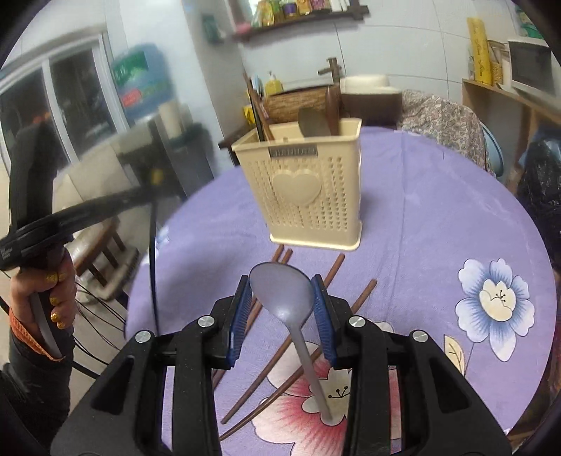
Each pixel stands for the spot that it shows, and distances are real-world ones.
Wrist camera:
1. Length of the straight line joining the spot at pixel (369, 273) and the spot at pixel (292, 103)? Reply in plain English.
The spot at pixel (292, 103) lies at a distance from the spot at pixel (369, 273) of about 73.2 centimetres.
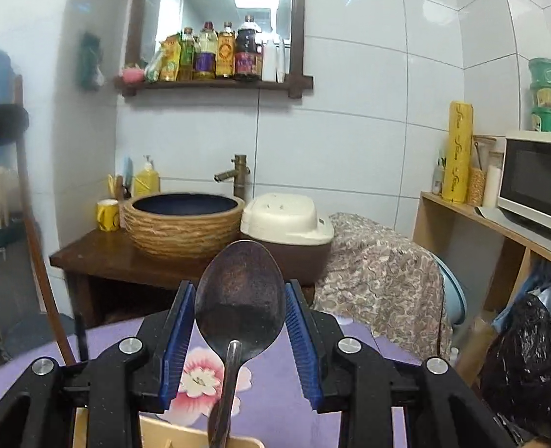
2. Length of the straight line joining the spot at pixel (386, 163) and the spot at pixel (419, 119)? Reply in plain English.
The spot at pixel (419, 119) lies at a distance from the spot at pixel (386, 163) of about 23.6 centimetres.
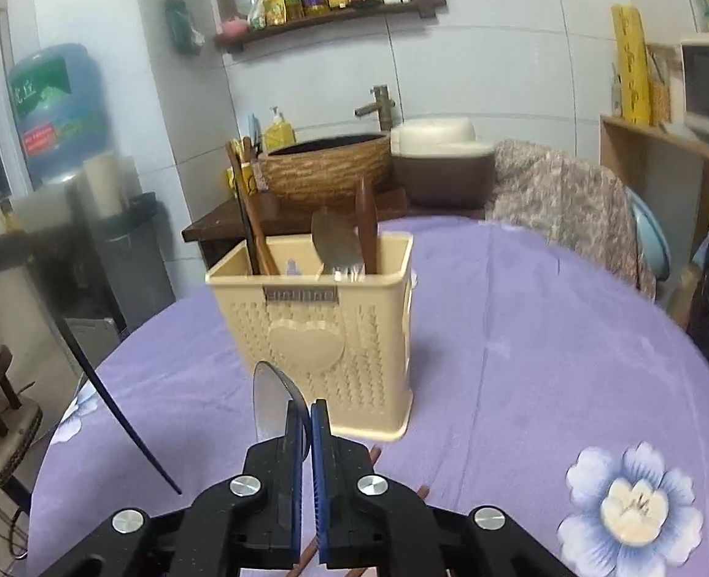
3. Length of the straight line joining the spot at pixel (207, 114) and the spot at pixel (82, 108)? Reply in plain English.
The spot at pixel (82, 108) lies at a distance from the spot at pixel (207, 114) of about 41.0 centimetres.
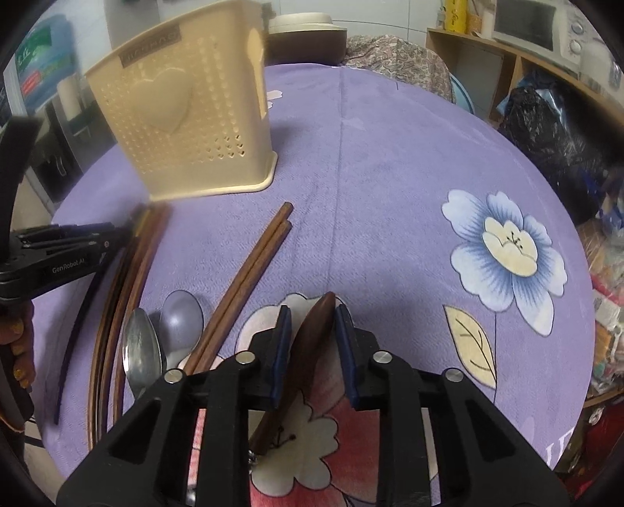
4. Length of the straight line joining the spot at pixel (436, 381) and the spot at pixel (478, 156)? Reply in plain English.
The spot at pixel (478, 156) lies at a distance from the spot at pixel (436, 381) of about 26.8 centimetres.
